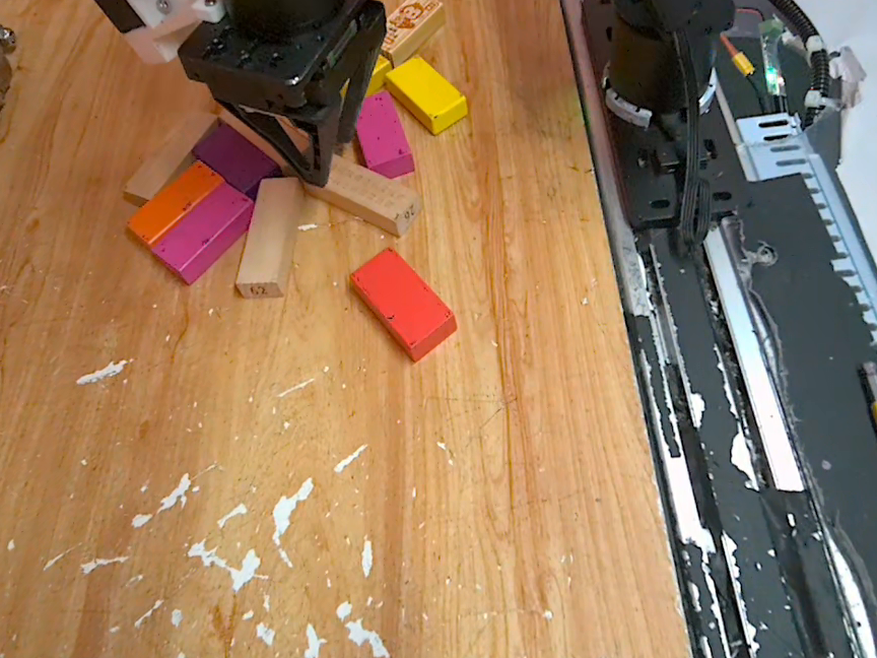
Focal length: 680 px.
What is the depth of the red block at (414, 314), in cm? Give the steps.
Real size: about 6.3 cm
Opposite edges: (370, 261), (439, 344)
Size in pixels = sqrt((439 - 370)^2 + (344 - 261)^2) = 108 px
Distance from the camera = focal length * real size / size in pixels = 680 * 6.3 / 108 = 39.7 cm
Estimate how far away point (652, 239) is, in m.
0.397
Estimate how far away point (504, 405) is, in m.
0.350
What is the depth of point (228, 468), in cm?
34.9
